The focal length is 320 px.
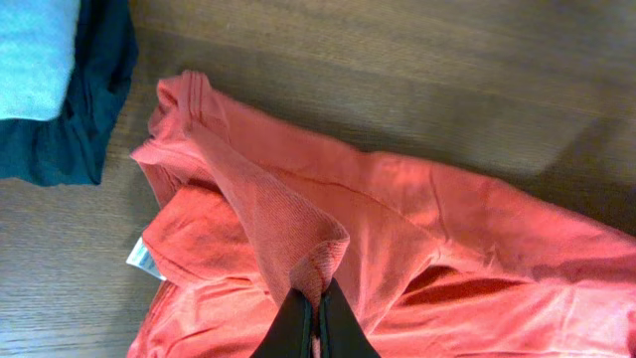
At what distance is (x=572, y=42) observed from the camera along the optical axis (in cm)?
35.3

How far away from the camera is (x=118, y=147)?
0.25 m

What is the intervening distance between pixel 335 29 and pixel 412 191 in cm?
16.4

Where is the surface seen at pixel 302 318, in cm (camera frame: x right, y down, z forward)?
(-0.3, 3.0, 6.9)

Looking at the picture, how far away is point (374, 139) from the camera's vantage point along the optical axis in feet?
1.01

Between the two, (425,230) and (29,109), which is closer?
(29,109)

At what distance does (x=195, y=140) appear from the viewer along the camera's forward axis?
225 mm

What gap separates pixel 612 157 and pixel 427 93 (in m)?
0.28

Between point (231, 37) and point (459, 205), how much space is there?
264 mm

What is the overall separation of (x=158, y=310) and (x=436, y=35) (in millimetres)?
346

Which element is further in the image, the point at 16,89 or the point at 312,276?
the point at 16,89

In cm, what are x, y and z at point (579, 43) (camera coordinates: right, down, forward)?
(29.1, -15.2, 35.6)

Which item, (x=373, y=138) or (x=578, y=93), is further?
(x=578, y=93)

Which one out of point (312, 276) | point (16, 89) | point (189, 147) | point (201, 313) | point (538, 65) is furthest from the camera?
point (538, 65)

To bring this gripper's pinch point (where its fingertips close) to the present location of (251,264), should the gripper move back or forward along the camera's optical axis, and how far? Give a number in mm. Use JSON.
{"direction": "forward", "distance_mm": 159}

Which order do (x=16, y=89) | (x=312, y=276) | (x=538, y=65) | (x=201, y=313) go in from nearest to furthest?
(x=312, y=276)
(x=16, y=89)
(x=201, y=313)
(x=538, y=65)

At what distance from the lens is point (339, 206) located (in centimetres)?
28.6

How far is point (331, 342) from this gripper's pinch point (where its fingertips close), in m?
0.04

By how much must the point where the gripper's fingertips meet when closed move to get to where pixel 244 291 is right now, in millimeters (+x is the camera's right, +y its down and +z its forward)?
(-64, 64, 186)

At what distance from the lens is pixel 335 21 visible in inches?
11.07

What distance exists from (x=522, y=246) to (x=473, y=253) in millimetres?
63

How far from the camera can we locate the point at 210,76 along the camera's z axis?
0.26 meters

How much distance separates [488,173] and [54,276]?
41.7 centimetres

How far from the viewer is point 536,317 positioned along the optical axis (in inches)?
14.59

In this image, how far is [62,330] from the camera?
0.26 m

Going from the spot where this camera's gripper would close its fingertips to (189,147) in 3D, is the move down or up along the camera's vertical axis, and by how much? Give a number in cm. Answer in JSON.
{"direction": "up", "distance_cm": 5.7}

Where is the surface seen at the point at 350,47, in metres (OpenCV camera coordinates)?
(0.028, -0.119, 0.288)
